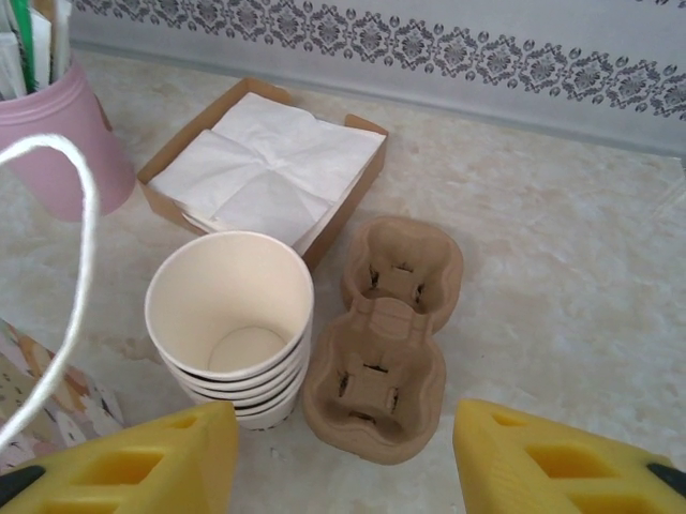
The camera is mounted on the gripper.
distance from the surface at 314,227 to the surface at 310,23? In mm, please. about 337 mm
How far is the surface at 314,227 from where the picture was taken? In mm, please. about 428 mm
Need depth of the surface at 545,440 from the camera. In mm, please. about 71 mm
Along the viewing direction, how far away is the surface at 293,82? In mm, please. about 645 mm
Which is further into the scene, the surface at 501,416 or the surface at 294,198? the surface at 294,198
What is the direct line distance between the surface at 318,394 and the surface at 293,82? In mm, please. about 501 mm
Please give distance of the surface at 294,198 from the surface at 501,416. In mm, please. about 387 mm
